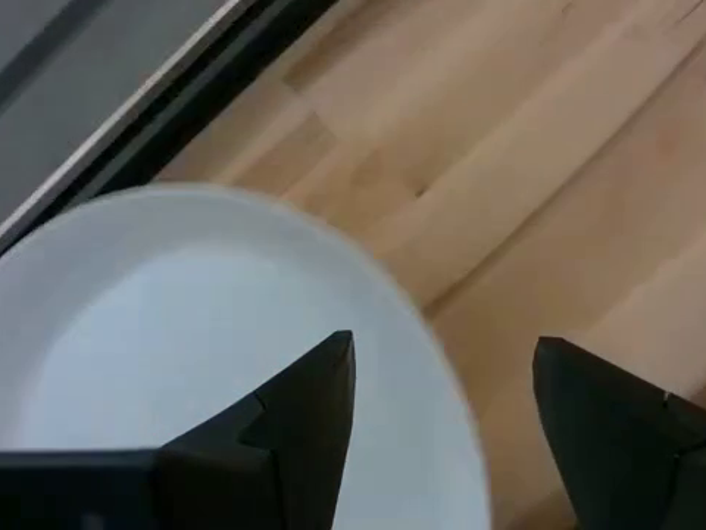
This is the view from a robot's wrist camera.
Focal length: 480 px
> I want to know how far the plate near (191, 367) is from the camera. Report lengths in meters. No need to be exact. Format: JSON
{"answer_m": 0.23}
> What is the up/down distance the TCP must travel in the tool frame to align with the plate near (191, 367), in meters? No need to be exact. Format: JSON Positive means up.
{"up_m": -0.07}
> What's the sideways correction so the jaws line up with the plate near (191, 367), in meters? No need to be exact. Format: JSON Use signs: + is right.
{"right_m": -0.11}
